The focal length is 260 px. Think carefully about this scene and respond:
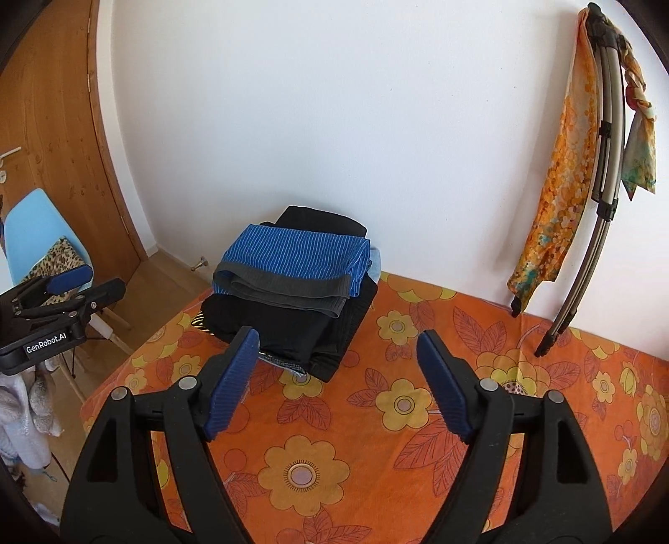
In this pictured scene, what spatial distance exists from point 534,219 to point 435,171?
16.5 centimetres

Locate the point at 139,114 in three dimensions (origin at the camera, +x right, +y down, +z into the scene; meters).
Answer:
(-0.853, -0.645, 0.724)

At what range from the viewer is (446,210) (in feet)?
1.233

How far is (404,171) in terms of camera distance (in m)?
0.377

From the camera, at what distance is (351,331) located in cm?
33.9

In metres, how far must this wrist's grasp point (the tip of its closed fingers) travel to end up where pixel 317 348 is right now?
0.186

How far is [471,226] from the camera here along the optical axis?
0.364 meters

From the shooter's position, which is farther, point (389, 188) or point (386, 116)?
point (389, 188)

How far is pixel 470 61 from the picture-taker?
22.5cm

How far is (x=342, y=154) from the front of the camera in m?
0.415

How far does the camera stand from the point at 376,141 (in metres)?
0.371

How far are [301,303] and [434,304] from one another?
0.240 m

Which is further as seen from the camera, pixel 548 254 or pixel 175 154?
pixel 175 154

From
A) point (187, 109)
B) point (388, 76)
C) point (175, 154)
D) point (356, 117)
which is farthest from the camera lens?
point (175, 154)

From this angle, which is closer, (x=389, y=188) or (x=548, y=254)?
(x=548, y=254)

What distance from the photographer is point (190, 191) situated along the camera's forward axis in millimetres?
779

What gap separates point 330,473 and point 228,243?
749 millimetres

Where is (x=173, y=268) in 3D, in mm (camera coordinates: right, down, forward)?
(-914, 27, 1244)

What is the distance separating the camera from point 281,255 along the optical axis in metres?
0.378

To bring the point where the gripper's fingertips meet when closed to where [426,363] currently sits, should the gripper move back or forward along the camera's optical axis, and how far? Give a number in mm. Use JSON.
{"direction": "back", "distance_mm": 30}

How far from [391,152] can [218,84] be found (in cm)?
44.9

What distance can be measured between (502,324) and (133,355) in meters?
0.705

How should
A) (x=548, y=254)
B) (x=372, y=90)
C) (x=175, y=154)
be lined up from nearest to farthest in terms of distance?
(x=548, y=254) < (x=372, y=90) < (x=175, y=154)

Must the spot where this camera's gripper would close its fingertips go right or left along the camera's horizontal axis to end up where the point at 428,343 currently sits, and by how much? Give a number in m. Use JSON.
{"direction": "right", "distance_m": 0.038}

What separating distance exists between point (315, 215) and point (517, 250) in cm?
34.3

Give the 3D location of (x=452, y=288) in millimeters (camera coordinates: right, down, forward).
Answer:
(218, 46, 448)

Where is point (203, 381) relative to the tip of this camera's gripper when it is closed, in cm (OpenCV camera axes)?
(-4.7, 0.4, -5.6)
